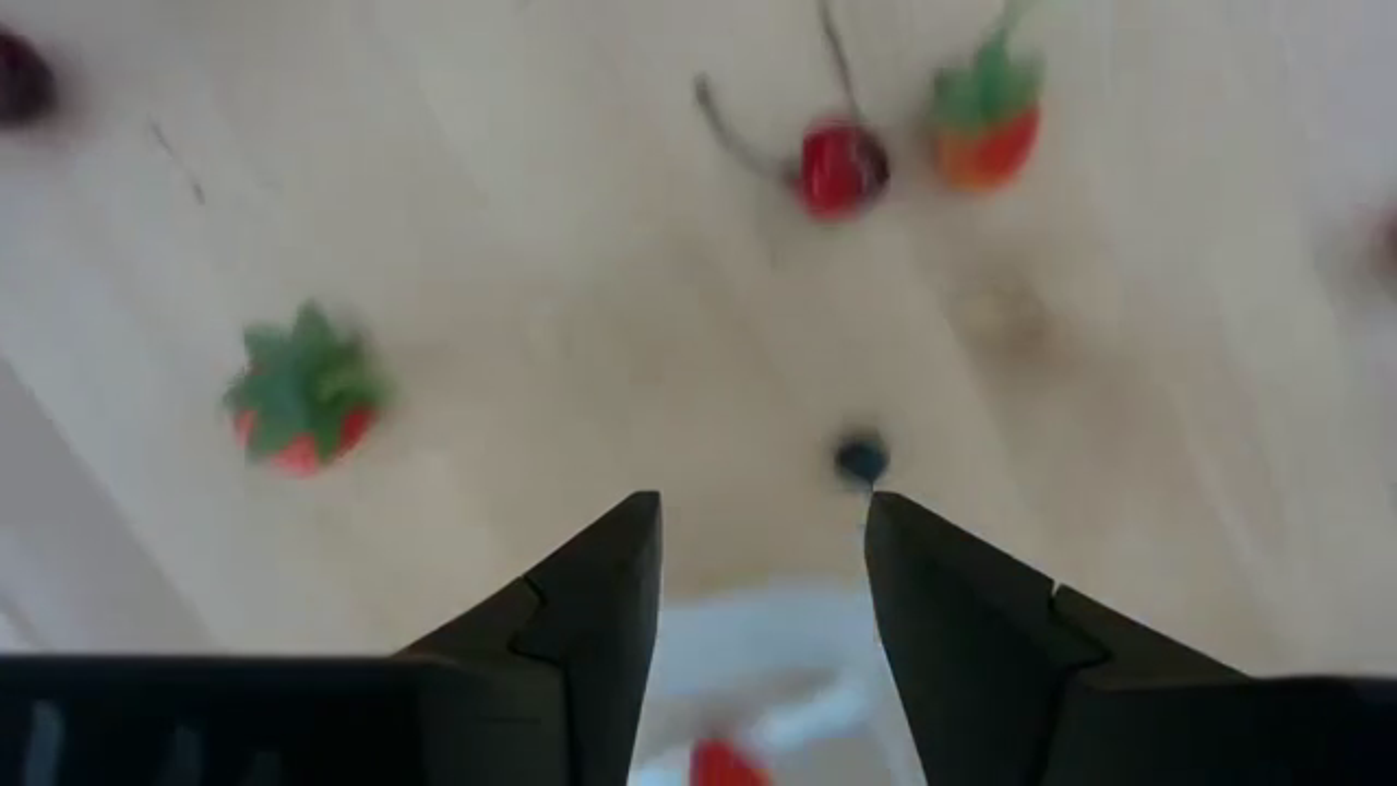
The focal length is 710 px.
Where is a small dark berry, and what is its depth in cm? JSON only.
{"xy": [861, 461], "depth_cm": 20.2}
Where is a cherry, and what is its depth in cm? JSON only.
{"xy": [841, 167], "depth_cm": 17.1}
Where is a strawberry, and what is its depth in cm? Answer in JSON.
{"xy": [302, 394], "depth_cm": 17.3}
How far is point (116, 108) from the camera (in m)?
0.186
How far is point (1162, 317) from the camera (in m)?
0.195
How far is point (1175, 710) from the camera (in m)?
0.046
